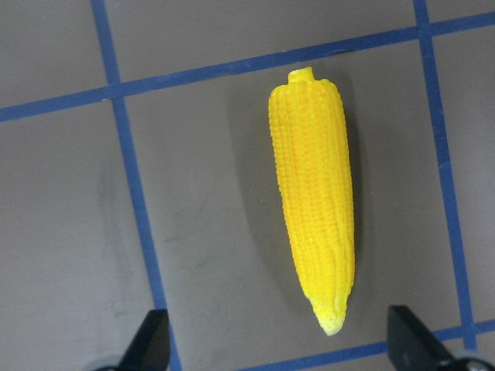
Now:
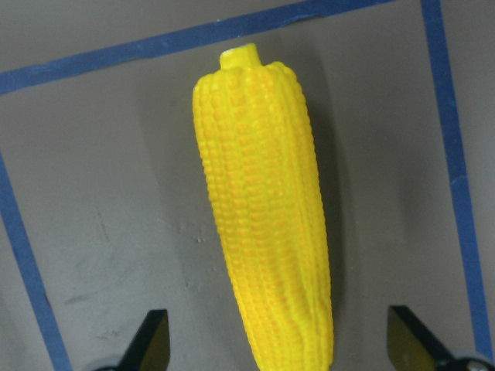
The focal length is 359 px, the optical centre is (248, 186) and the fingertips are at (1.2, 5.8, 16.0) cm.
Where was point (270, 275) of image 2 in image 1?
[316, 213]
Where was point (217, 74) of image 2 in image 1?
[290, 85]
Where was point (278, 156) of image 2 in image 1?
[325, 136]
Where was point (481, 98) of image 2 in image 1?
[460, 109]
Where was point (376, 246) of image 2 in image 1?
[385, 210]
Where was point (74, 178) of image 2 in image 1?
[179, 153]
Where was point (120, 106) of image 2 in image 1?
[215, 105]
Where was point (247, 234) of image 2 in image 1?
[302, 186]
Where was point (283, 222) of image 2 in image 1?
[327, 178]
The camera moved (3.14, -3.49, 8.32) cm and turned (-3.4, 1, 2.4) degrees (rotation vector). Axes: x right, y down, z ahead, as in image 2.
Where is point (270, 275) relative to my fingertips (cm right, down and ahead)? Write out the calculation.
Same point in image 1: (316, 213)
Lens distortion: small
Corrected for the turn = (316, 213) rotated by (3.4, -1, -2.4) degrees = (310, 189)
Parallax in y = 189 - 275 = -86 px
Pixels from centre = 189 - 186 = 3 px
Depth = (focal length * move down - pixels from centre * move ahead) / parallax = (359 * (-3.49) - 3 * 8.32) / (-86) = (-1252.91 - 24.96) / (-86) = -1277.87 / (-86) = 14.9 cm
Right of the camera = (x - centre x) * depth / focal length = (270 - 248) * 14.9 / 359 = 0.9 cm
Down from the camera = (y - centre y) * depth / focal length = (275 - 186) * 14.9 / 359 = 3.7 cm
Offset = (right, down, depth) - fingertips = (0.9, 3.7, 14.9) - (1.2, 5.8, 16.0) = (-0.3, -2.1, -1.1) cm
Is that point where the fingertips would close? no
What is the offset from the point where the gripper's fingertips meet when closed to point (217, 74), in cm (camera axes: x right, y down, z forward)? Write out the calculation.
Same point in image 1: (290, 85)
Lens distortion: small
Corrected for the turn = (290, 85) rotated by (3.4, -1, -2.4) degrees = (280, 60)
Parallax in x = 280 - 217 = 63 px
Pixels from centre = 280 - 248 = 32 px
Depth = (focal length * move right - pixels from centre * move ahead) / parallax = (359 * 3.14 - 32 * 8.32) / 63 = (1127.26 - 266.24) / 63 = 861.02 / 63 = 13.7 cm
Right of the camera = (x - centre x) * depth / focal length = (217 - 248) * 13.7 / 359 = -1.2 cm
Down from the camera = (y - centre y) * depth / focal length = (74 - 186) * 13.7 / 359 = -4.3 cm
Offset = (right, down, depth) - fingertips = (-1.2, -4.3, 13.7) - (1.2, 5.8, 16.0) = (-2.4, -10.1, -2.3) cm
Is that point where the fingertips would close? no
